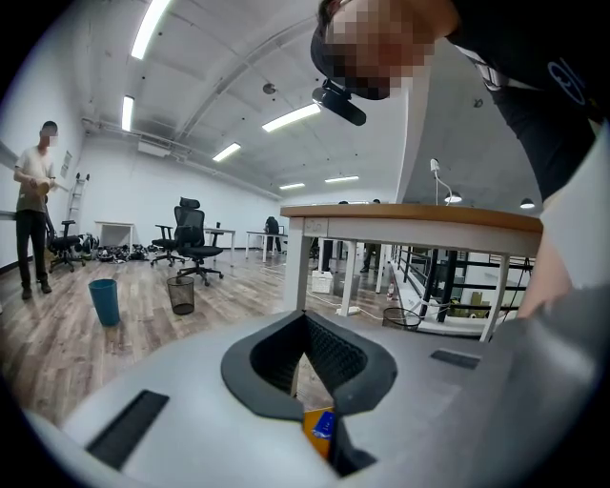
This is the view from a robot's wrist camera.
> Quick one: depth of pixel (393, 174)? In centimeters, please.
480.5
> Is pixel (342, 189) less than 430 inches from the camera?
Yes.
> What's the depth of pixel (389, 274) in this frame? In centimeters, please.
291.5
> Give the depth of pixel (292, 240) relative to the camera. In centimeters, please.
39.6
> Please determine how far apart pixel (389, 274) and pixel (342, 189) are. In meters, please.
4.130
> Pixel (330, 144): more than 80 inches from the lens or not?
Yes.
